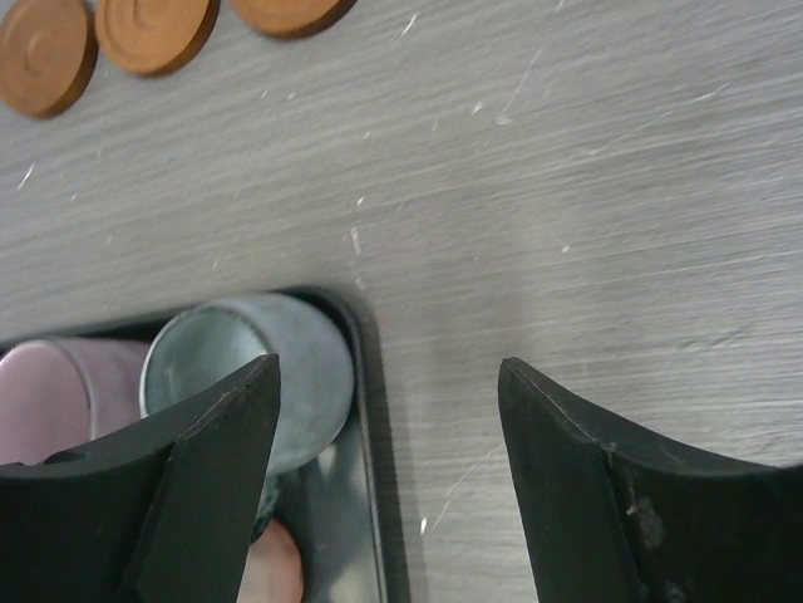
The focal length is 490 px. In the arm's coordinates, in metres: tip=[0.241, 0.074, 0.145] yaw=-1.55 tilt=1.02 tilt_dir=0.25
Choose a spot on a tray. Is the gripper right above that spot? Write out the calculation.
Tray: at (333, 509)
Where the gripper would land: (474, 363)
Gap right in the image: about -0.088 m
Gap up in the image: about -0.087 m
Image right, in the arm's axes = (cos(yaw), sin(yaw)) = (cos(-1.55), sin(-1.55)) = (0.021, -1.000)
Image up, in the arm's axes = (-sin(yaw), cos(yaw)) = (1.000, 0.021)
Move = gap right * image right + gap up * image up = -0.088 * (0.021, -1.000) + (-0.087) * (1.000, 0.021) = (-0.089, 0.086) m
Target = tip + move = (0.241, 0.074) + (-0.089, 0.086) = (0.152, 0.160) m
Length of the move = sqrt((-0.089)^2 + 0.086^2) = 0.124 m
Lined up (within 0.02 m)? 0.124 >= 0.02, so no
